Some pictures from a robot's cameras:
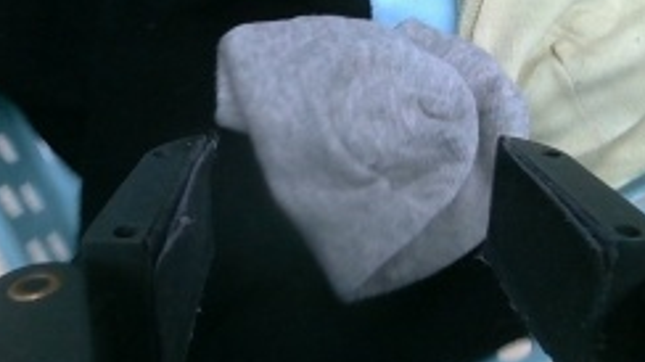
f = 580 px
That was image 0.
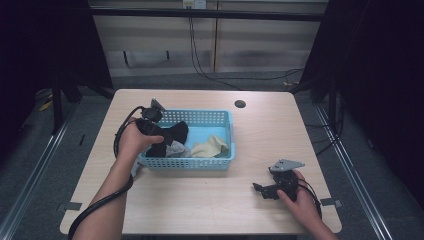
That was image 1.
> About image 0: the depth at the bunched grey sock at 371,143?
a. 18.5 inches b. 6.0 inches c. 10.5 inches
b
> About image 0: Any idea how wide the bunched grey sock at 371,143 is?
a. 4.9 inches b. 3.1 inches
b
